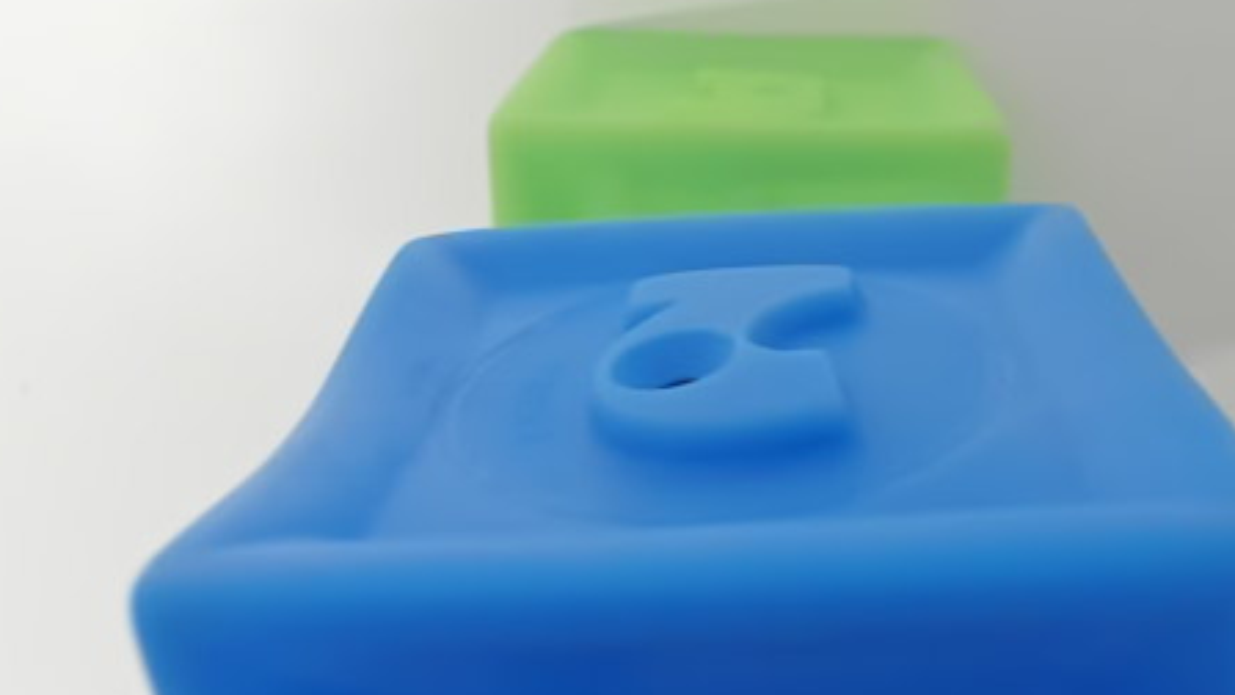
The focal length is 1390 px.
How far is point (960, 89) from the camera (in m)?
0.170
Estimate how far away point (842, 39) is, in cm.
18.8
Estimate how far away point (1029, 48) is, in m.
0.189
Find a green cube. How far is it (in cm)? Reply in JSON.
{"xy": [748, 128], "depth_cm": 14.2}
